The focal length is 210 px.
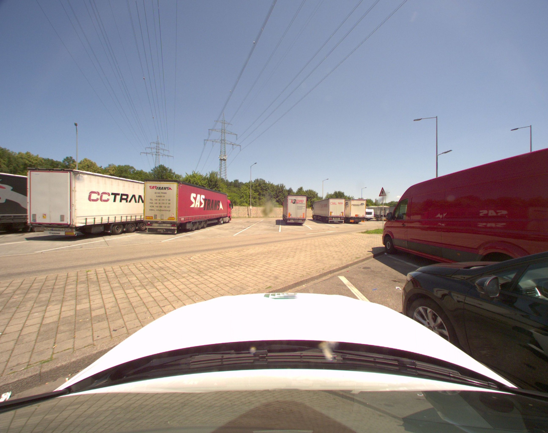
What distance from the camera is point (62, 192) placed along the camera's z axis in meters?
11.4

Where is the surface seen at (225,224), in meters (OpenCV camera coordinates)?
(-6.68, 1.19, 26.34)

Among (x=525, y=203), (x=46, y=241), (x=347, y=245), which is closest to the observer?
(x=525, y=203)

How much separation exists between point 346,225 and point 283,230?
43.1ft

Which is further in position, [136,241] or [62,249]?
[136,241]

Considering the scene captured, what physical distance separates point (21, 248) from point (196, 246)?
812 cm

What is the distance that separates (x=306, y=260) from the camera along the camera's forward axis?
644cm

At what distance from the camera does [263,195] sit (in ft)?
186

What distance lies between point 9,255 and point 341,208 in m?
31.5

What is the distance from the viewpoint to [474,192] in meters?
4.26

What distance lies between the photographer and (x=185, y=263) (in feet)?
19.3

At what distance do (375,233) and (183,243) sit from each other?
41.5 feet

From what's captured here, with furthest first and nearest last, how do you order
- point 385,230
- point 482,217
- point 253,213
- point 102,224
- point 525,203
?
point 253,213
point 102,224
point 385,230
point 482,217
point 525,203

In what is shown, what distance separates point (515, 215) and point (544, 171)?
0.73 metres

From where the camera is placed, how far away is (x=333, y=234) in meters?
15.2

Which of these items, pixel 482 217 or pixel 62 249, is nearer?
pixel 482 217

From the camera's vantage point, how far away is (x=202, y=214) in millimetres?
19809

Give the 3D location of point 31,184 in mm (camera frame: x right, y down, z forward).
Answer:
(-13646, -1676, 11372)

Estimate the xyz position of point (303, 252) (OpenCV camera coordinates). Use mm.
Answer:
(946, 1378, 7658)

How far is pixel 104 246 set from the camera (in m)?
10.5

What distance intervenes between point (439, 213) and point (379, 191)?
496 inches

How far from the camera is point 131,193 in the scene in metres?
15.8

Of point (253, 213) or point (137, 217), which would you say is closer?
point (137, 217)
